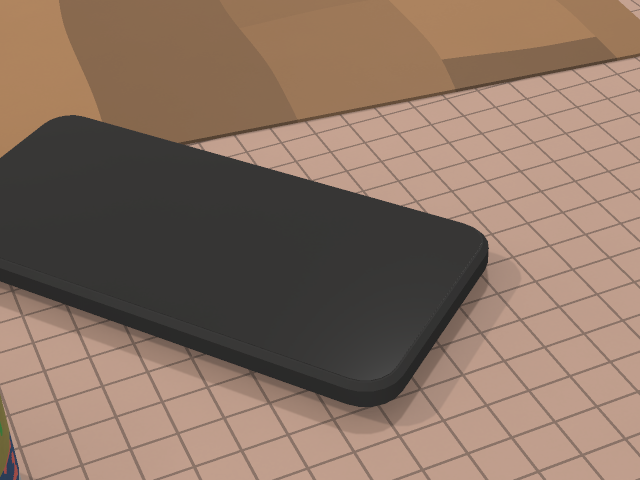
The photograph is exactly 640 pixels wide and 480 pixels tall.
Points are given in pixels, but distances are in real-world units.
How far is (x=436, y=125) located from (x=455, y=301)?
94mm

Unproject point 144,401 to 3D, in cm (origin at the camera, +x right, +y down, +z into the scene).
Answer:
(-4.2, 3.9, 30.9)

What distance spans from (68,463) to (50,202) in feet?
0.30

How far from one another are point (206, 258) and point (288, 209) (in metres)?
0.03

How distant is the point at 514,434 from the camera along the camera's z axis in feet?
0.97

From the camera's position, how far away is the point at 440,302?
0.32m

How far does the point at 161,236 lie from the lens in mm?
346

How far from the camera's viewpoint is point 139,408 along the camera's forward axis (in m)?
0.31

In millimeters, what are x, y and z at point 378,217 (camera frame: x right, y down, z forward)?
(16, -6, 349)

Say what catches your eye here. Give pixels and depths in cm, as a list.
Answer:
- phone (233, 257): 33.7 cm

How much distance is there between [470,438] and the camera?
296 mm

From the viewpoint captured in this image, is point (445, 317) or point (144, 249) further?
point (144, 249)

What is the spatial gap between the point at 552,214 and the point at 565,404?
0.08 metres

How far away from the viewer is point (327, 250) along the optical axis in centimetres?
33.8

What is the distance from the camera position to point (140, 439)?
0.981ft

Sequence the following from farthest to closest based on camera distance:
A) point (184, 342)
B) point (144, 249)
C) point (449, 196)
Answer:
1. point (449, 196)
2. point (144, 249)
3. point (184, 342)

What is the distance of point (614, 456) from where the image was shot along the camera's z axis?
290 mm

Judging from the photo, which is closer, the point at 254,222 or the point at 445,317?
the point at 445,317
